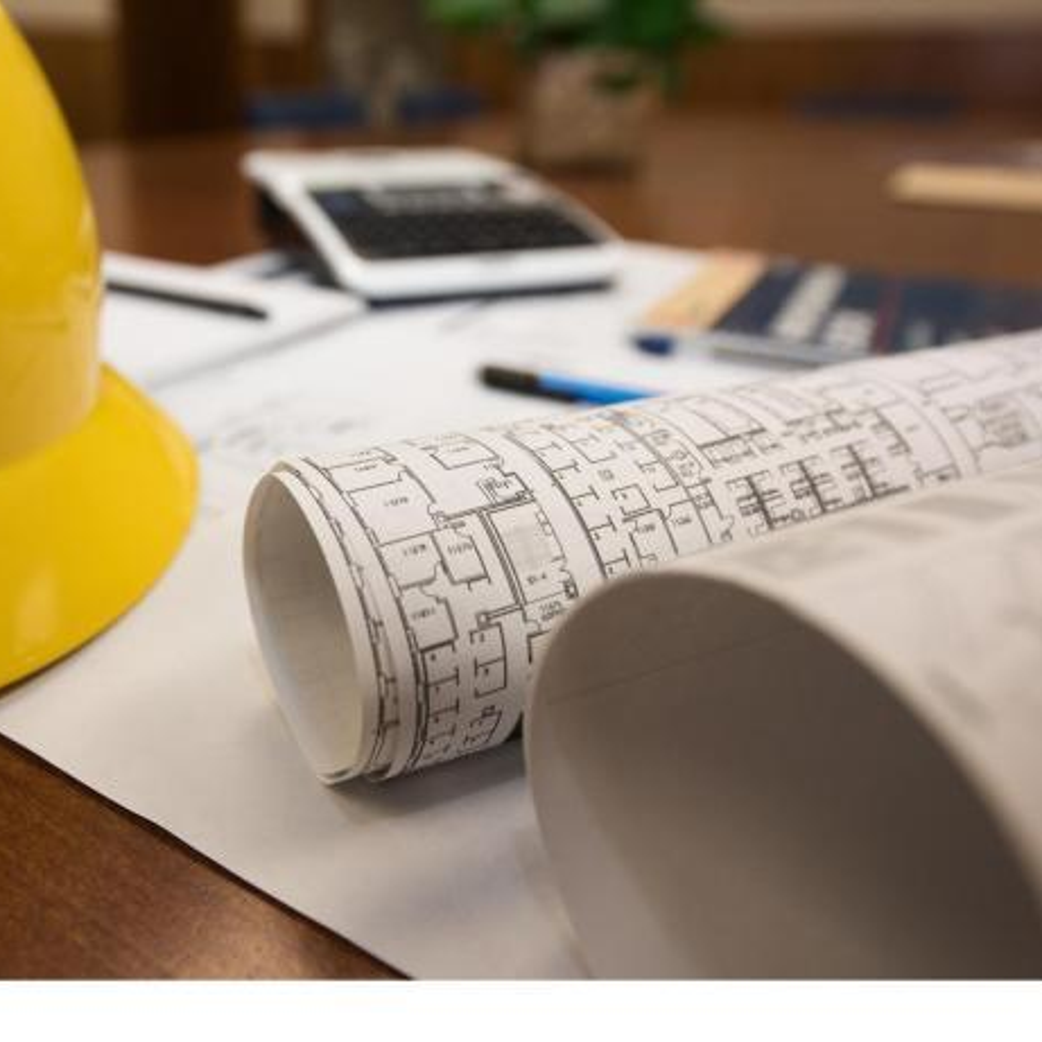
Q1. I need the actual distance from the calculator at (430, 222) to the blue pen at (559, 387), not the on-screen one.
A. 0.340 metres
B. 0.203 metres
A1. B

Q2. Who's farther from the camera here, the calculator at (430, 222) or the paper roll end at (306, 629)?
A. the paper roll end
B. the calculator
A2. B

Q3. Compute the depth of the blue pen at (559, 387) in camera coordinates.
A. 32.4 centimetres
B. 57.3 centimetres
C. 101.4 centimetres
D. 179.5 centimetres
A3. B

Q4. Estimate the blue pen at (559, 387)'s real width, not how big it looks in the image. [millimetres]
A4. 9 millimetres

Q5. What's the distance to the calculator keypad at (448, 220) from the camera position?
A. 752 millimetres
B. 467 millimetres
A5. A

